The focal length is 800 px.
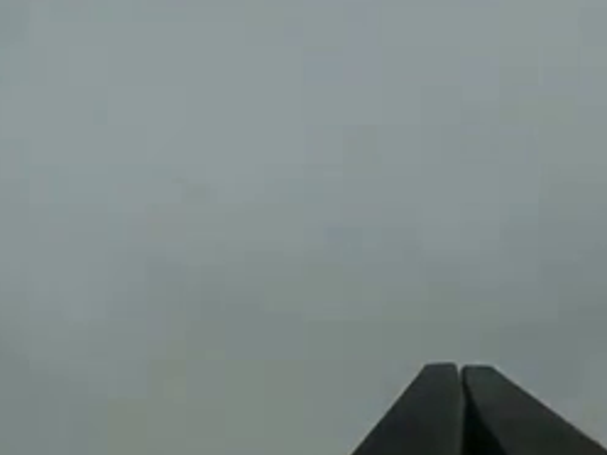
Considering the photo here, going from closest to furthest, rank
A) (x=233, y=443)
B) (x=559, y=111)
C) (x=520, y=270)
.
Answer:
(x=233, y=443), (x=520, y=270), (x=559, y=111)

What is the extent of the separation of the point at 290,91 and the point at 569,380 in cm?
7.4

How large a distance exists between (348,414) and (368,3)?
0.090 metres

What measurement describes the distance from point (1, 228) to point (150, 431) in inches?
1.70

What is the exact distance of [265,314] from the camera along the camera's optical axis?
0.414ft

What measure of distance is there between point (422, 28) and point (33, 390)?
0.102m

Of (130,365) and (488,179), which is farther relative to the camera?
(488,179)

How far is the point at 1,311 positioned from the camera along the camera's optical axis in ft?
0.398

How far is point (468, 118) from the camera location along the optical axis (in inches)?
5.96

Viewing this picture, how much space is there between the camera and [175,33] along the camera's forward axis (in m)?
0.160

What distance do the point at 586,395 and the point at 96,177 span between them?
0.288 feet

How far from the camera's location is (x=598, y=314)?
0.128 m

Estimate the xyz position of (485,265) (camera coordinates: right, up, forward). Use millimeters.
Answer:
(31, -7, 134)

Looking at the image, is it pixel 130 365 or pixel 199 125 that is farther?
pixel 199 125

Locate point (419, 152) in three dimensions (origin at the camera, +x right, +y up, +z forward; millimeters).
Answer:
(22, 14, 147)

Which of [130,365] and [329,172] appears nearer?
[130,365]

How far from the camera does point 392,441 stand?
78mm

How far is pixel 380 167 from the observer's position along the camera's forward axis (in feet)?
0.474

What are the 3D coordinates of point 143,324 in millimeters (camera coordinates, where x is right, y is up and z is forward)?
(-24, -15, 123)

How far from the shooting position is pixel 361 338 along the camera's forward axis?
12.4 centimetres

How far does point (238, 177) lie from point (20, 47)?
0.049 m

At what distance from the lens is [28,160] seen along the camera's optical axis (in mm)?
139

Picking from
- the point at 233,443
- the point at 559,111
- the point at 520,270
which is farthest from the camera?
the point at 559,111
